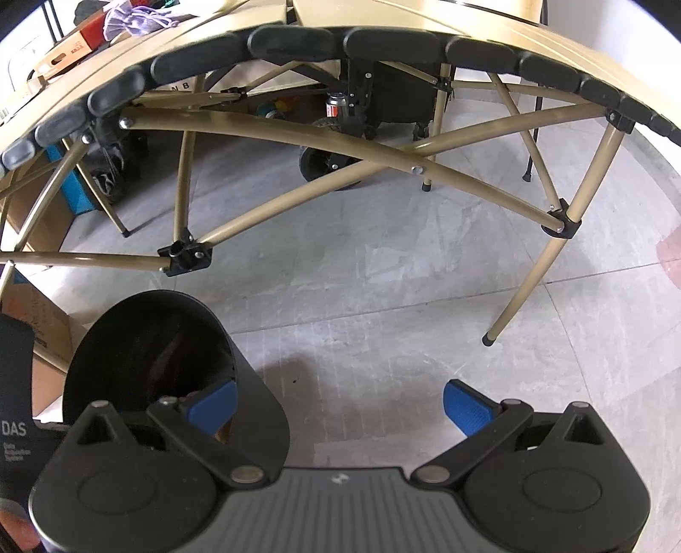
By my estimate, the point at [352, 349] is 55 centimetres from the camera.
Looking through the camera, the point at [261, 238] is about 68 centimetres away.
Looking through the camera, the bin at [256, 413] is about 28 centimetres away.
The segment joining the bin at [256, 413] and the point at [249, 105] has a length of 118 centimetres.
